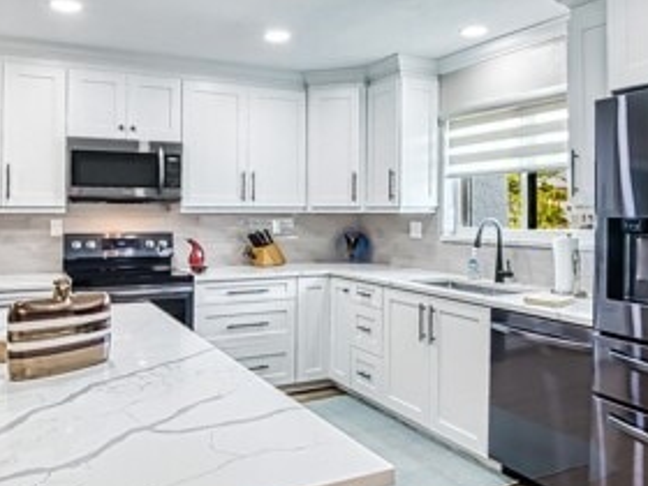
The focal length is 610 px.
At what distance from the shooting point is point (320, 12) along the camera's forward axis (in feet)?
10.9

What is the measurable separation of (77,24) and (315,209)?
2.12m

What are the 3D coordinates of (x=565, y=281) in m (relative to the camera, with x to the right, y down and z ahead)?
(1.23, 0.19, 3.18)

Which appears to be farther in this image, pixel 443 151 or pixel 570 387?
pixel 443 151

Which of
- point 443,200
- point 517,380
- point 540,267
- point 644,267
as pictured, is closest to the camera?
point 644,267

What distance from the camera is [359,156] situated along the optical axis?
4.64 metres

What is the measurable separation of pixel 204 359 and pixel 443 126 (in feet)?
10.5

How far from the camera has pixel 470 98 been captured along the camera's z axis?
13.7 ft

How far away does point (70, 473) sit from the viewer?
1.00 meters

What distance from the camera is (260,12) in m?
3.30

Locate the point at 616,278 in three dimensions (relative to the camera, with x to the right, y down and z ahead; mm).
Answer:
(1101, 134, 2359)

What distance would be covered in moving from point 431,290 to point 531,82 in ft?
4.64

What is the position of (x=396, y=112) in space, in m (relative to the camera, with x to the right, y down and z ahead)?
(0.51, -0.93, 4.34)

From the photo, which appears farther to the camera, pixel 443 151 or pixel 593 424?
pixel 443 151

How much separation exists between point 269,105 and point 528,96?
188 centimetres

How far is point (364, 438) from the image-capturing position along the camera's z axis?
11.8 feet

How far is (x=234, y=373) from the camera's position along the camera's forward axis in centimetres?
163

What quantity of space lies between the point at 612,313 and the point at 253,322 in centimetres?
246

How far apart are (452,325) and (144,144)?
234 cm

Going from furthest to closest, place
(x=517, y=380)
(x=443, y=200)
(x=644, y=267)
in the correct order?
(x=443, y=200), (x=517, y=380), (x=644, y=267)

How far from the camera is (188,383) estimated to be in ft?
5.03

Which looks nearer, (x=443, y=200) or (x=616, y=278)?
(x=616, y=278)

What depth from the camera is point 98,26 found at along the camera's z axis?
349 cm
